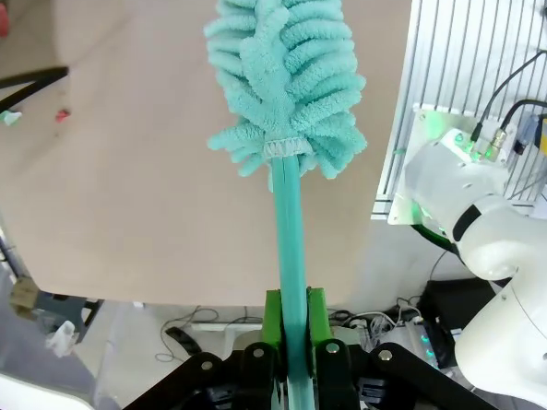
nearer of the duster at x=287, y=73 and the spot at x=509, y=287	The duster at x=287, y=73.
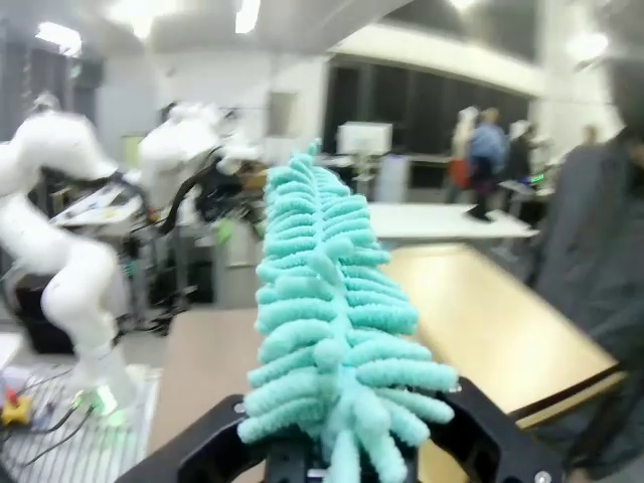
nearer of the spot at x=440, y=185 and the spot at x=174, y=83	The spot at x=174, y=83.
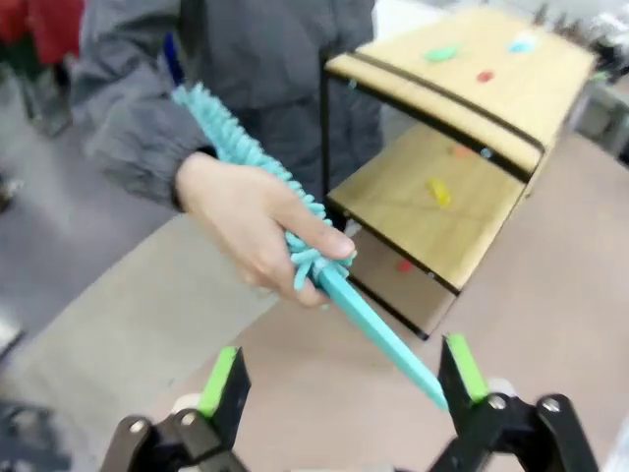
nearer of the shelf at x=393, y=210 and the spot at x=122, y=316	The shelf at x=393, y=210.
